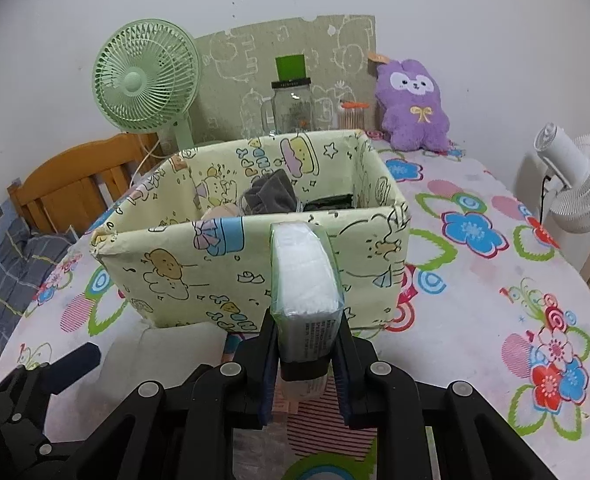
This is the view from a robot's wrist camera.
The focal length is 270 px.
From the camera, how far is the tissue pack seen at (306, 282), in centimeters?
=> 9.0 centimeters.
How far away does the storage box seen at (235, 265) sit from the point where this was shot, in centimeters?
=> 14.2 centimeters.
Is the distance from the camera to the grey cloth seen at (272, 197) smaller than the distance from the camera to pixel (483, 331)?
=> No.
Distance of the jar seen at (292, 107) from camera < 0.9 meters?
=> Yes.
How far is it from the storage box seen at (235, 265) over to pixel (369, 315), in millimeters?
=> 91 millimeters.
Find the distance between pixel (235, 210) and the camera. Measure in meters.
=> 0.273 meters.
